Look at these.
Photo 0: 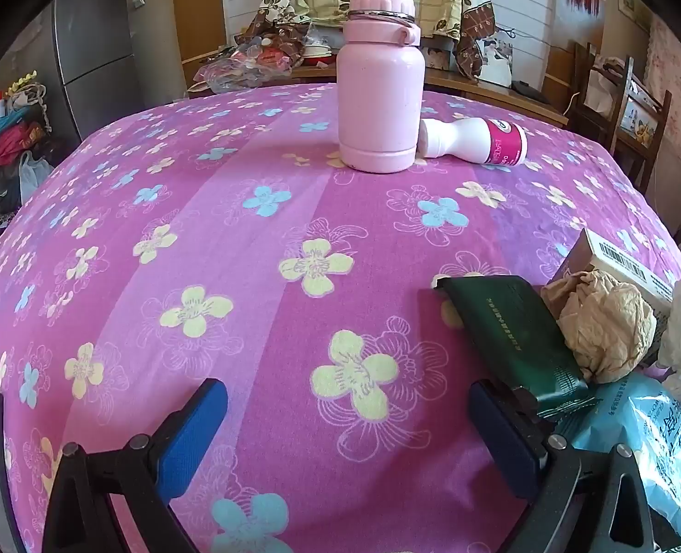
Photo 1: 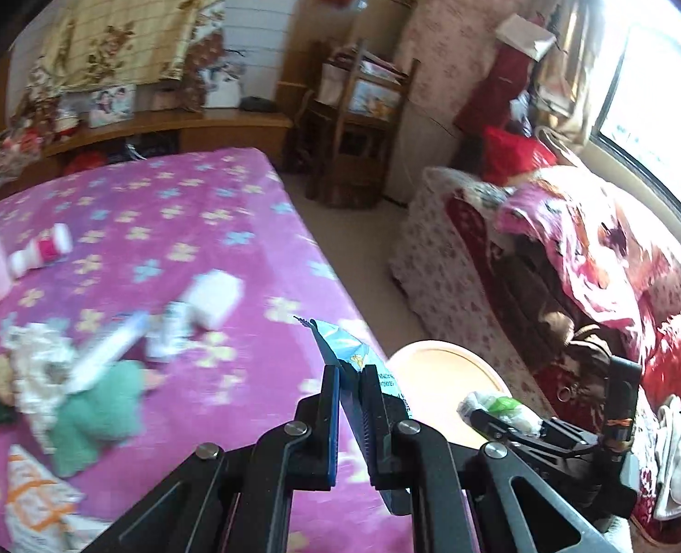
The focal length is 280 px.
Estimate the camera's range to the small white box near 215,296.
26.4 cm.

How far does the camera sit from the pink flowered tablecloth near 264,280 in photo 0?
15.0 cm.

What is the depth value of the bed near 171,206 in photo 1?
41.1 cm.

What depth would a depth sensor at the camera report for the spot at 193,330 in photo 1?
25.7 cm.

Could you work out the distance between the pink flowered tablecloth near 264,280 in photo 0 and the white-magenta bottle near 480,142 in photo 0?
22.3 cm.

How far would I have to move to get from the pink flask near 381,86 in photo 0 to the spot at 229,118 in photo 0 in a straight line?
31.6 cm.

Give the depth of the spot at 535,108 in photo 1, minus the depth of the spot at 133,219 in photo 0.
83.1 cm.

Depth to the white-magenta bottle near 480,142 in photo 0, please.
21.8 cm.

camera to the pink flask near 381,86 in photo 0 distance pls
16.7 cm.

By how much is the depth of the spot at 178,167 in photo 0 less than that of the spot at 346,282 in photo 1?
79.7 cm.

